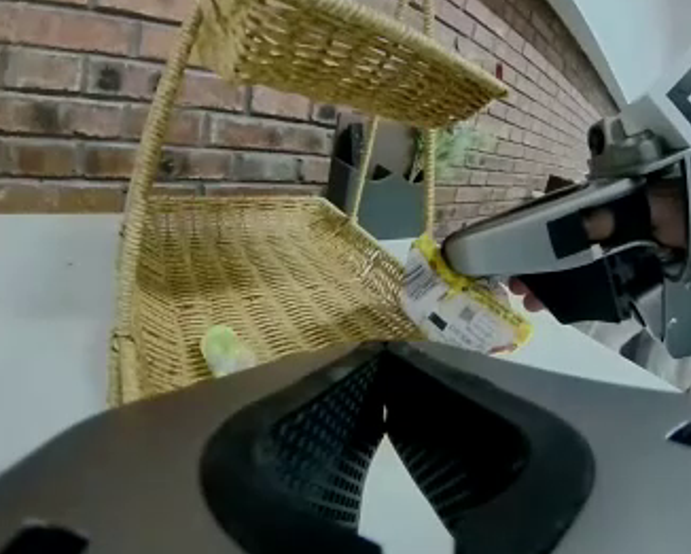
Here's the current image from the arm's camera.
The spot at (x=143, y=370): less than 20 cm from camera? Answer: yes
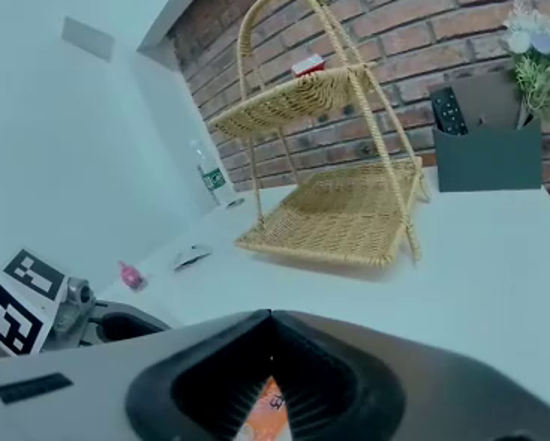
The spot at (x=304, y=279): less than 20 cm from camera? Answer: no
